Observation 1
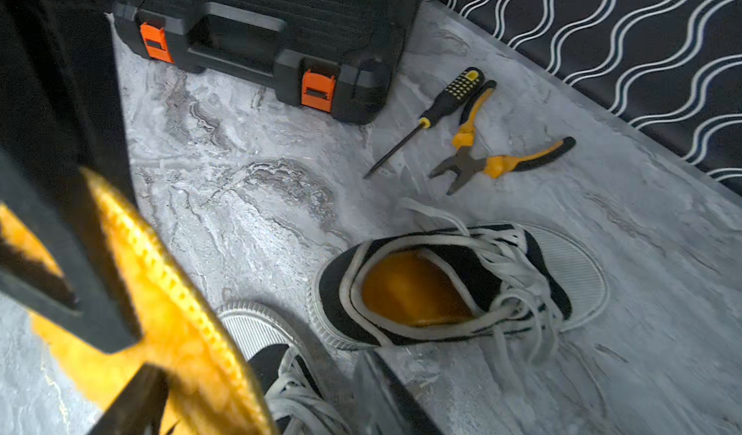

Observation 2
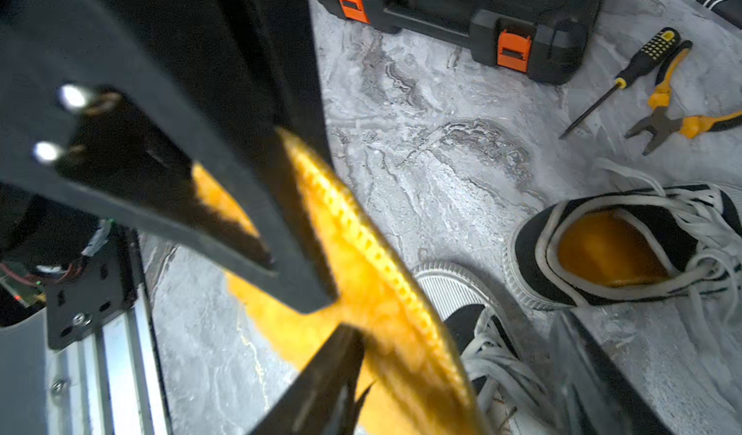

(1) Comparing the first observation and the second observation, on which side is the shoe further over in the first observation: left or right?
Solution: left
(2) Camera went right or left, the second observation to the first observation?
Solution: right
